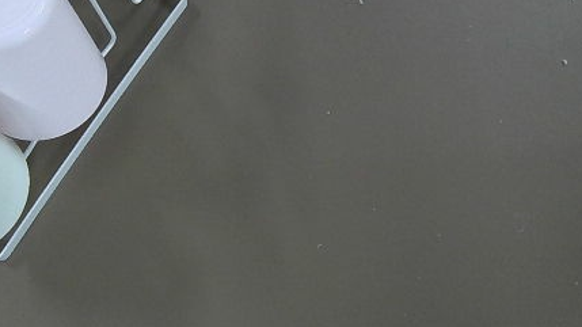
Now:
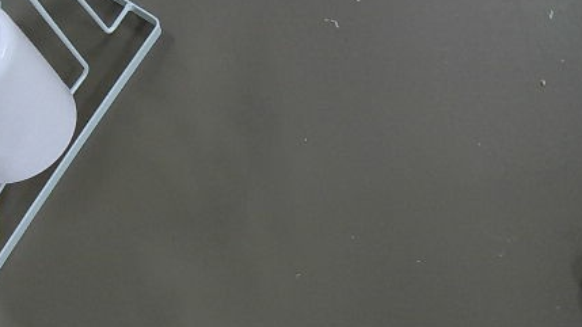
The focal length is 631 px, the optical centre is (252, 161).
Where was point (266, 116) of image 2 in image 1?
[290, 88]
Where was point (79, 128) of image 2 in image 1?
[107, 94]
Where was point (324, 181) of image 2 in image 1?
[346, 153]
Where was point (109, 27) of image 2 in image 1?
out of view
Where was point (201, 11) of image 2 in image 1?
out of view
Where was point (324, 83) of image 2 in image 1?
[348, 58]
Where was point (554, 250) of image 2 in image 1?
[573, 226]
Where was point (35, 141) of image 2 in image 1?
[68, 99]
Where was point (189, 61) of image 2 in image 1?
[214, 33]
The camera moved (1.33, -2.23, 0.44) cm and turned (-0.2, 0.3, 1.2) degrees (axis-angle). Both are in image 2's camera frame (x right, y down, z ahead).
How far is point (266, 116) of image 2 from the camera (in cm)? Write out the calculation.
Same point in image 1: (290, 88)
Lens distortion: small
Without the rotation = (290, 88) rotated by (0.2, -0.3, -1.2) degrees = (285, 85)
Parallax in y = 85 − 116 = -31 px
Pixels from centre = 85 − 161 = -76 px
Depth = (focal length × move down − pixels from centre × move ahead) ÷ parallax = (631 × (-2.23) − (-76) × 0.44) ÷ (-31) = (-1407.13 − (-33.44)) ÷ (-31) = -1373.69 ÷ (-31) = 44.3 cm
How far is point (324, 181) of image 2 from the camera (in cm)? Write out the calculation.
Same point in image 1: (346, 153)
Lens distortion: small
Without the rotation = (346, 153) rotated by (0.2, -0.3, -1.2) degrees = (342, 149)
Parallax in y = 149 − 181 = -32 px
Pixels from centre = 149 − 161 = -12 px
Depth = (focal length × move down − pixels from centre × move ahead) ÷ parallax = (631 × (-2.23) − (-12) × 0.44) ÷ (-32) = (-1407.13 − (-5.28)) ÷ (-32) = -1401.85 ÷ (-32) = 43.8 cm
